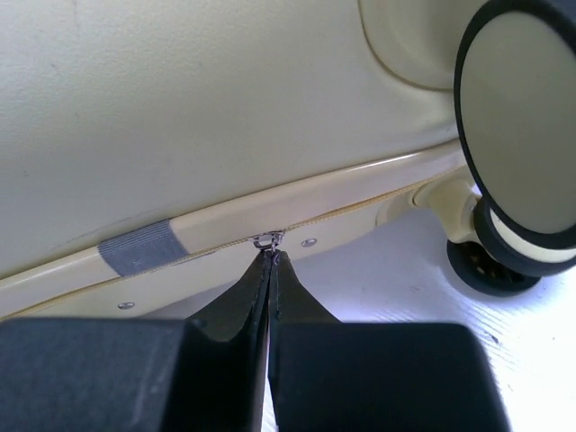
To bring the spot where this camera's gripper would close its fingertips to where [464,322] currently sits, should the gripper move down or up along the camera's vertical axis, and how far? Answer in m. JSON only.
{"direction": "down", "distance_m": 0.045}

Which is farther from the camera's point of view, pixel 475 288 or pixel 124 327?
pixel 475 288

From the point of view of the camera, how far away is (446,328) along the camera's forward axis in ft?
0.11

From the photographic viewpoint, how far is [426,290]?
0.23 m

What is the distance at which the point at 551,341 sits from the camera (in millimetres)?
195

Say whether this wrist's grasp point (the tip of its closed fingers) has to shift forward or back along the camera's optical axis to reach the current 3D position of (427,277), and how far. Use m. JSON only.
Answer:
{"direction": "forward", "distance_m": 0.079}

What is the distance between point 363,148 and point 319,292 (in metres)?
0.13

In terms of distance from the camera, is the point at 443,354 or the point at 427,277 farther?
the point at 427,277

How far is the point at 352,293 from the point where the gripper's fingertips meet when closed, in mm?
106

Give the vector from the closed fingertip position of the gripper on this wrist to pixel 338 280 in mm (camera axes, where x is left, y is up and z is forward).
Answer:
(-41, -24, 94)

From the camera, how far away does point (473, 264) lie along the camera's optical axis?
0.21m

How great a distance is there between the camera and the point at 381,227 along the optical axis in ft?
0.83

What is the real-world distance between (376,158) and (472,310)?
0.13 meters

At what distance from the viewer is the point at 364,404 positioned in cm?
2.9

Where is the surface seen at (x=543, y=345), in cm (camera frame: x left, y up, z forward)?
(-14.3, -6.9, 19.5)

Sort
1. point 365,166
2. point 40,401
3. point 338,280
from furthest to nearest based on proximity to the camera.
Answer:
point 338,280
point 365,166
point 40,401

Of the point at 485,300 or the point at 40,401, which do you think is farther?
the point at 485,300

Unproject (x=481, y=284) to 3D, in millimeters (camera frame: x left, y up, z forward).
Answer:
(-115, -38, 209)

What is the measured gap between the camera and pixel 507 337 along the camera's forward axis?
0.20 m

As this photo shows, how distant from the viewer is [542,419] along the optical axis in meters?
0.18

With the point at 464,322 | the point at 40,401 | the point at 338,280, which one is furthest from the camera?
the point at 338,280

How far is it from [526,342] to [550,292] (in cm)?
3.3

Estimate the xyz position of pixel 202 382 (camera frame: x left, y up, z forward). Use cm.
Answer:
(1.1, -2.0, 4.4)

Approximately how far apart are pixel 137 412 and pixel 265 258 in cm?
10.8

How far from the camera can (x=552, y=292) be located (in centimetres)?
20.5

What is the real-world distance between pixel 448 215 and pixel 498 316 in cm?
7.0

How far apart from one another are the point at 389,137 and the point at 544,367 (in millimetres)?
162
